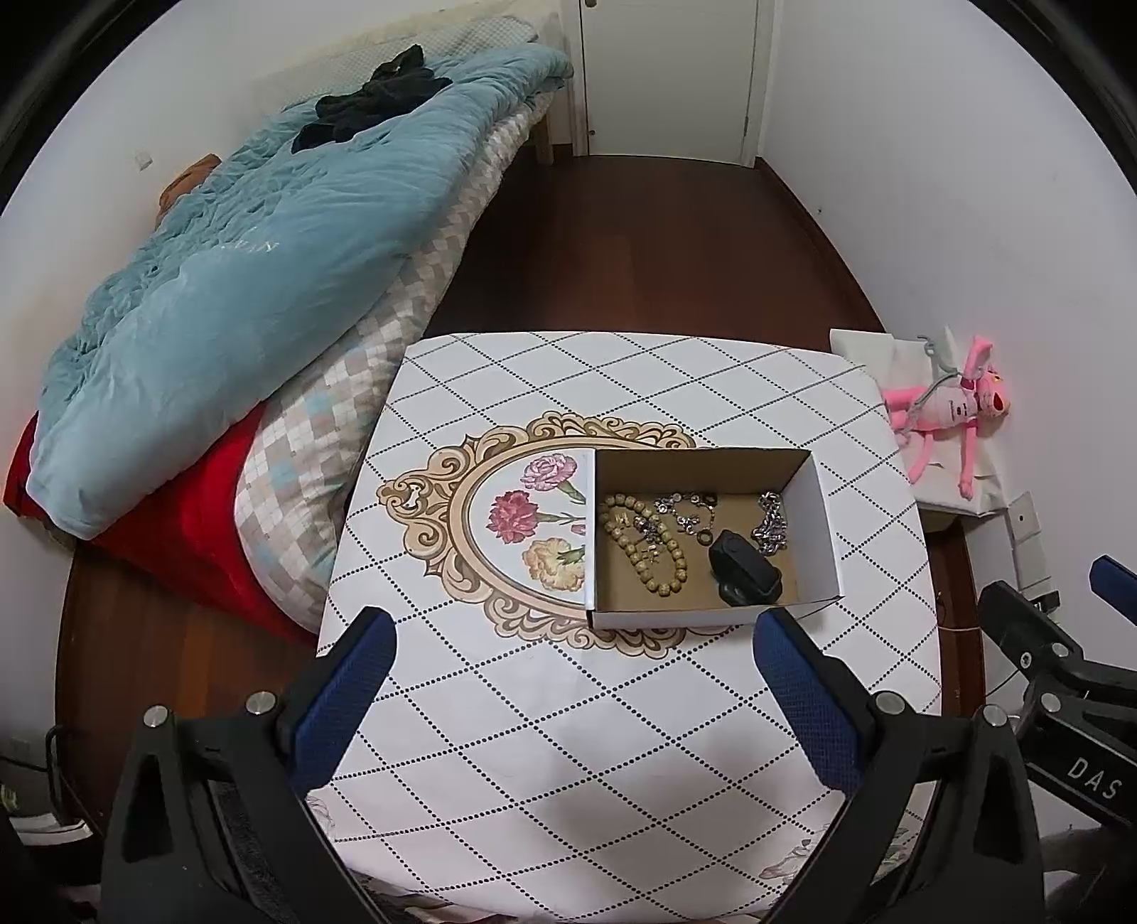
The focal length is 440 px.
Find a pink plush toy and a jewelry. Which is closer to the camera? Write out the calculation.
Pink plush toy: at (917, 409), depth ≈ 66.2 cm
Jewelry: at (645, 521), depth ≈ 35.5 cm
Comparison: 35.5 < 66.2
Closer: jewelry
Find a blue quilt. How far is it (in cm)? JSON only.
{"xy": [262, 264], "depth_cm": 35.2}
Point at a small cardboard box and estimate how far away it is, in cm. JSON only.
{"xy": [728, 473], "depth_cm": 34.0}
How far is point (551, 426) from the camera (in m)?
0.417
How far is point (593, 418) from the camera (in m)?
0.419
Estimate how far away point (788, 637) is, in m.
0.092
